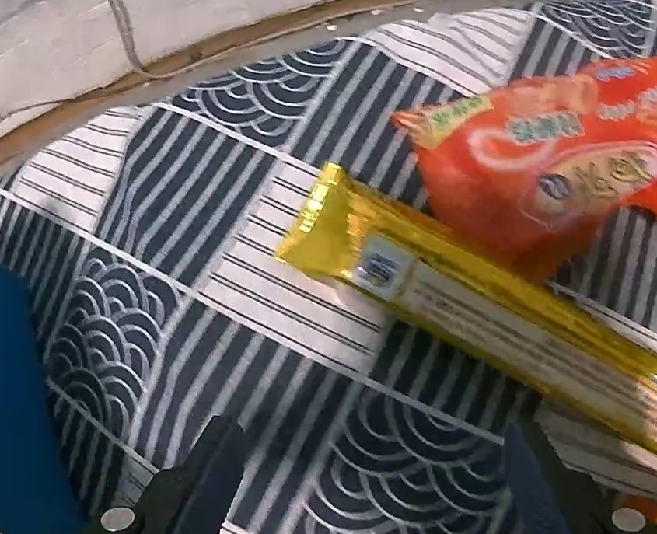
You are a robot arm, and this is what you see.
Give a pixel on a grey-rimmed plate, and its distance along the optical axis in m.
can't see any grey-rimmed plate
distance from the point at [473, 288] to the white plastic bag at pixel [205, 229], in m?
white plastic bag not visible
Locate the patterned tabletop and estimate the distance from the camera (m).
[250, 273], 0.192 metres
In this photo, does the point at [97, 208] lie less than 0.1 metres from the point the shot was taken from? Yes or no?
no
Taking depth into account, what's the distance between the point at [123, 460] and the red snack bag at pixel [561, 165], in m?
0.223 metres
